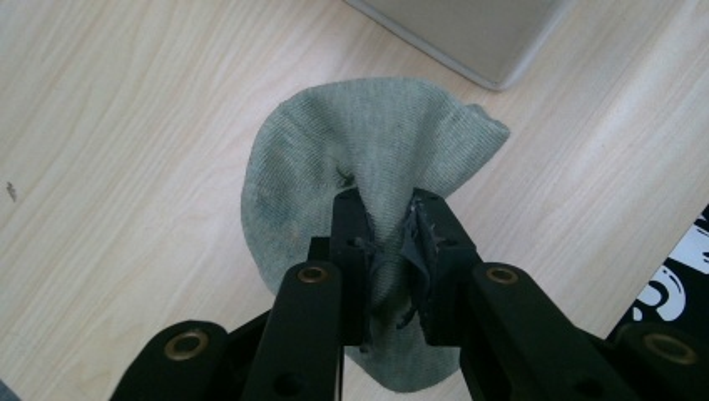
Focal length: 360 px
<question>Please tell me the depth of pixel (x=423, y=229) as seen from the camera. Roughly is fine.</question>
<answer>0.09 metres, roughly.</answer>
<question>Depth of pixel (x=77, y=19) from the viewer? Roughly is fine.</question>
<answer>The camera is 0.27 metres from pixel (x=77, y=19).</answer>
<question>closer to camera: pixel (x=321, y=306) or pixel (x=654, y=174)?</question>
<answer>I'd say pixel (x=321, y=306).</answer>
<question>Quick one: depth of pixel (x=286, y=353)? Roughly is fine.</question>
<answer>It's 0.05 metres away.</answer>
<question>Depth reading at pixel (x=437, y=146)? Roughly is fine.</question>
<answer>That's 0.11 metres.</answer>
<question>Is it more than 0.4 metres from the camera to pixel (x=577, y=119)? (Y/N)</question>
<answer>N</answer>
